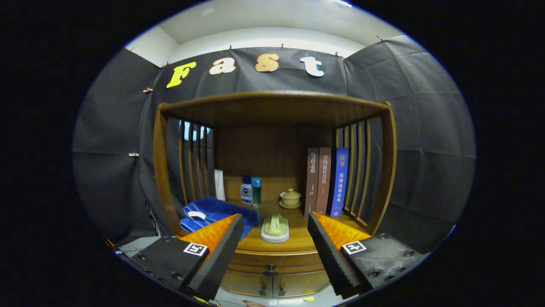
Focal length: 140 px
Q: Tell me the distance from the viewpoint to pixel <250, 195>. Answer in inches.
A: Around 21.4 inches
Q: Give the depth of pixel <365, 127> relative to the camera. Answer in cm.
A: Around 34.4 centimeters
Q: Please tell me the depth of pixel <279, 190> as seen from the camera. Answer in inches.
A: Around 23.6 inches
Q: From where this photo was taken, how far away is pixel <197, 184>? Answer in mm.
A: Around 432 millimeters
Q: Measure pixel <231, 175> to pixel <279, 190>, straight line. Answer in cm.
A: Around 22.9 centimeters
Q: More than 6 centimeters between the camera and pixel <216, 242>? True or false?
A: True
